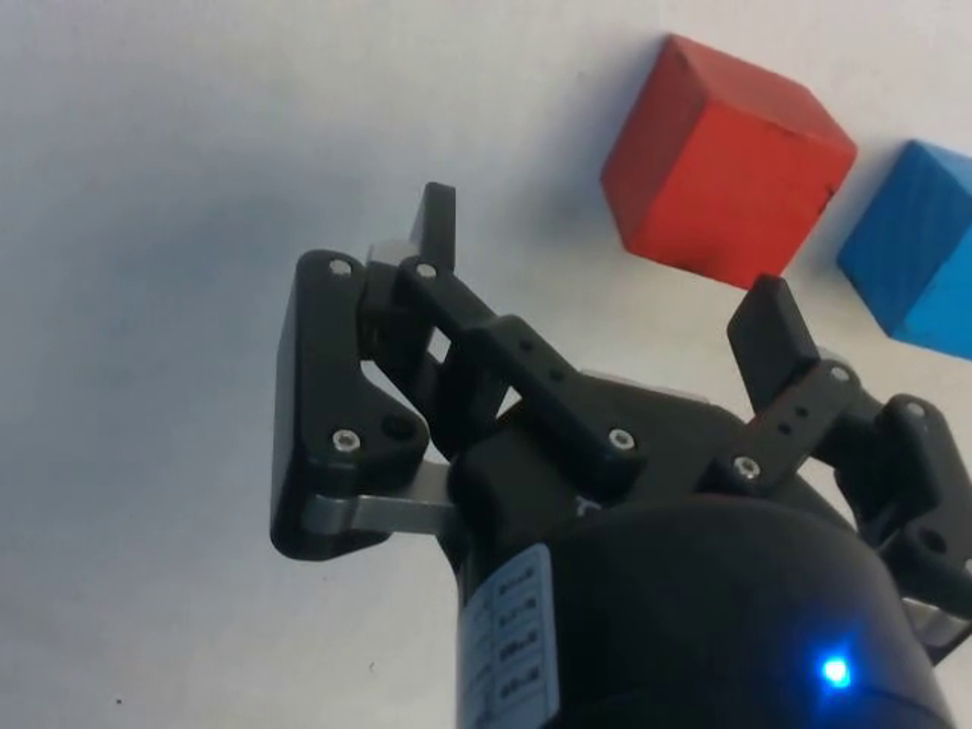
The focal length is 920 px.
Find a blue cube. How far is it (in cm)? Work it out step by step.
Pixel: (905, 257)
Endpoints: (905, 146), (905, 340)
Apparent size = 340 − 146 = 194 px
Physical size ≈ 6.6 cm
Depth = focal length × physical size / apparent size = 920 × 6.6 / 194 = 31.3 cm
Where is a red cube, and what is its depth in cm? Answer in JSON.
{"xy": [726, 163], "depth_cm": 25.2}
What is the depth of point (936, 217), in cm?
28.6
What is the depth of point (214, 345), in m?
0.34
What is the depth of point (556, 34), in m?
0.28
